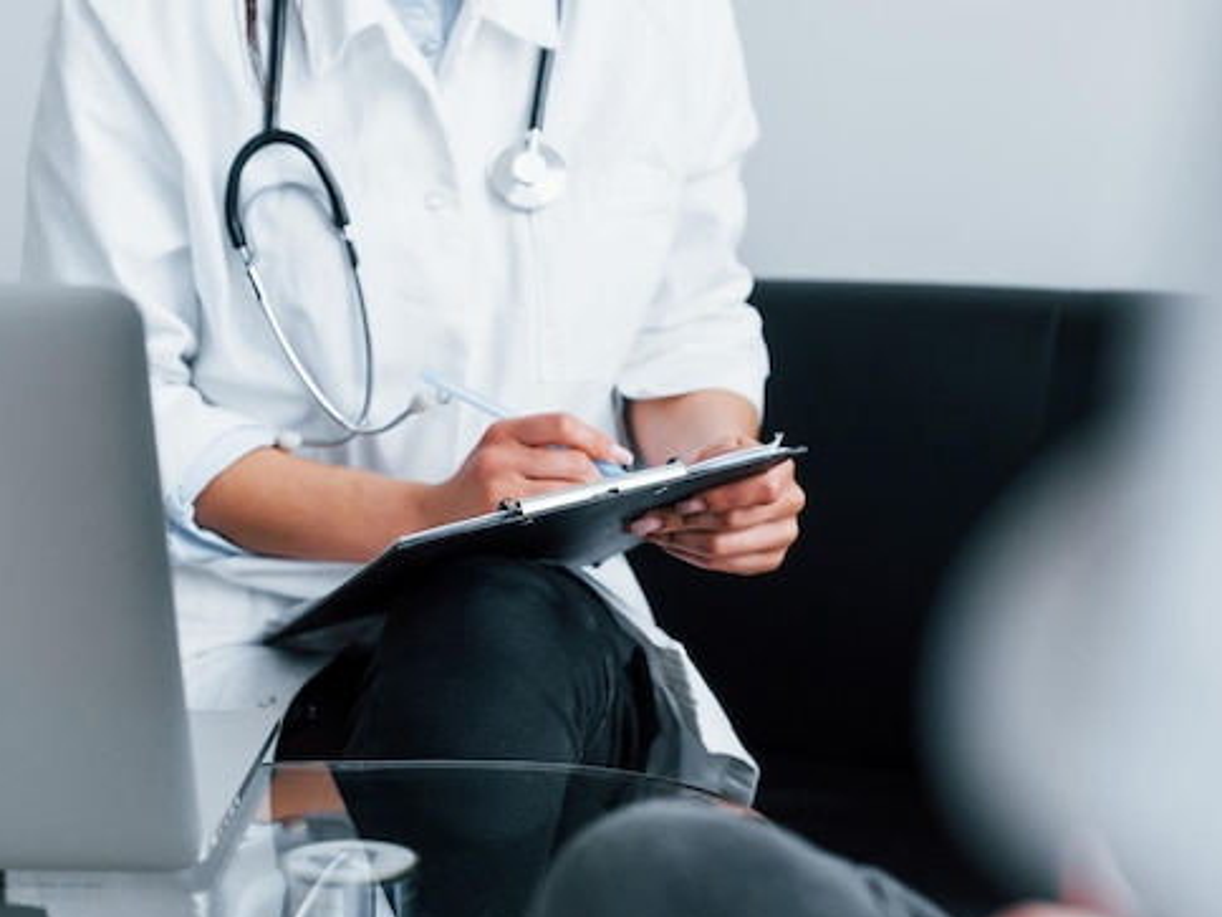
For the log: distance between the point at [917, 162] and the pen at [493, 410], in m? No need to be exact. 0.5 m
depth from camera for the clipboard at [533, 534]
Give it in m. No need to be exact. 1.5 m
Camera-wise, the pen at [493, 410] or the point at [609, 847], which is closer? The point at [609, 847]
